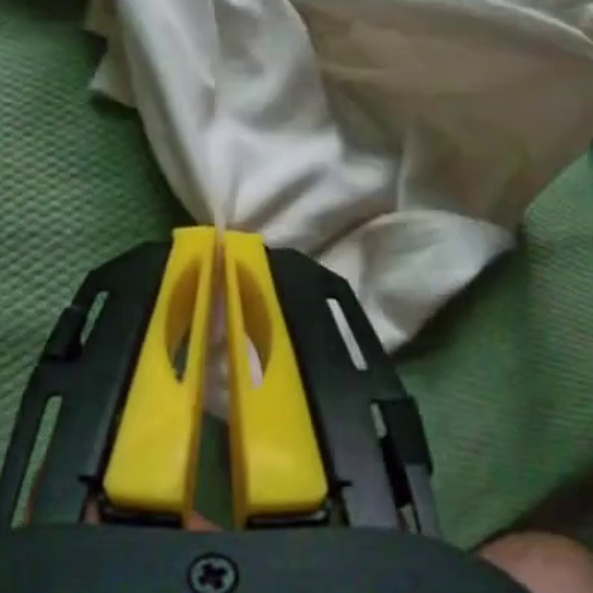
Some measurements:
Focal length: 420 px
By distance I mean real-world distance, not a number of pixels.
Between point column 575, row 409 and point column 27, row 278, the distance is 424 mm.
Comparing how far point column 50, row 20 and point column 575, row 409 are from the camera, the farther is point column 575, row 409.
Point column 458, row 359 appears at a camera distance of 294 mm.
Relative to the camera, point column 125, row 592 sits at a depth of 45 mm.
